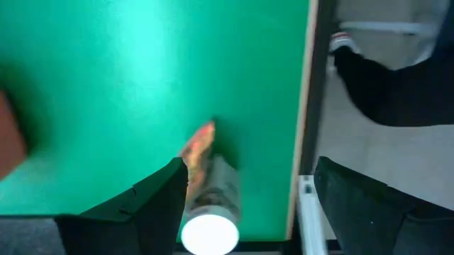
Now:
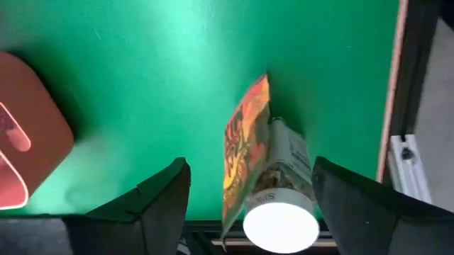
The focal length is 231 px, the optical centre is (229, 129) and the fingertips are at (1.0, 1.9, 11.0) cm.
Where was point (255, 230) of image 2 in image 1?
[191, 237]
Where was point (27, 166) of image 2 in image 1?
out of view
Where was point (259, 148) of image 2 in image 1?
[201, 175]
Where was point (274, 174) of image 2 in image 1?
[209, 196]
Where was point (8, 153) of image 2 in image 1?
out of view
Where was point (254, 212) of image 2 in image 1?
[192, 222]
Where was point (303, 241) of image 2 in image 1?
[225, 246]
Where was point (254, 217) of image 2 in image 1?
[192, 226]
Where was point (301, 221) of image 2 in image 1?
[226, 230]
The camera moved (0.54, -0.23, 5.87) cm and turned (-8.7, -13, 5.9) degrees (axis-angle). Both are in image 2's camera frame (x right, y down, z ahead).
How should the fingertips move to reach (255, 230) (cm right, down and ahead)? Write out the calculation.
In image 1: (191, 237)
Lens distortion: small
With the camera's turn undone = (191, 237) rotated by (8.7, 13, -5.9) degrees = (253, 197)
Disparity in y = 197 − 230 = -33 px
Pixels from centre = 197 − 129 = 68 px
Depth = (focal length × move down − pixels from centre × move ahead) ÷ disparity = (231 × (-0.23) − 68 × 5.87) ÷ (-33) = (-53.13 − 399.16) ÷ (-33) = -452.29 ÷ (-33) = 13.7 cm
Right of the camera = (x − centre x) × depth ÷ focal length = (255 − 229) × 13.7 ÷ 231 = 1.5 cm
Down from the camera = (y − centre y) × depth ÷ focal length = (230 − 129) × 13.7 ÷ 231 = 6.0 cm
From the fingertips = (right, down, depth) − fingertips = (1.5, 6.0, 13.7) − (1.0, 1.9, 11.0) = (0.5, 4.1, 2.7) cm
Would closing now pinch that exact spot? no
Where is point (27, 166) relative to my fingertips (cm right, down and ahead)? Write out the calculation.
In image 1: out of view, so can't triangulate
Depth ≈ 19.8 cm
Right of the camera ≈ -17.6 cm
Down from the camera ≈ 3.3 cm
From the fingertips = (right, down, depth) − fingertips = (-17.6, 3.3, 19.8) − (1.0, 1.9, 11.0) = (-18.6, 1.4, 8.8) cm
Would closing now pinch that exact spot? no
